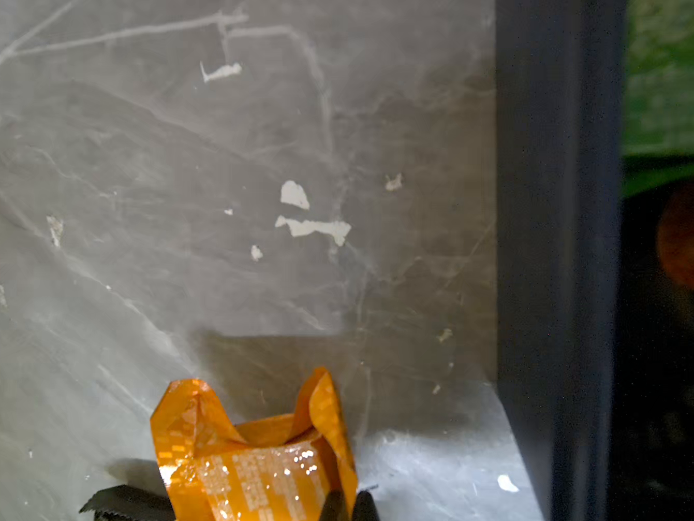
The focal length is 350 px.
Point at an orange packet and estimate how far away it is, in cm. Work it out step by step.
Pixel: (250, 478)
Endpoints: (160, 471), (352, 455)
Size in pixels = sqrt((352 - 160)^2 + (471 - 455)^2) = 193 px
Actual size: about 6.1 cm
Distance from the camera = focal length * actual size / size in pixels = 350 * 6.1 / 193 = 11.1 cm
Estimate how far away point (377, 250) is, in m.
0.11
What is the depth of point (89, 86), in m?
0.12
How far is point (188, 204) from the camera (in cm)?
11.7
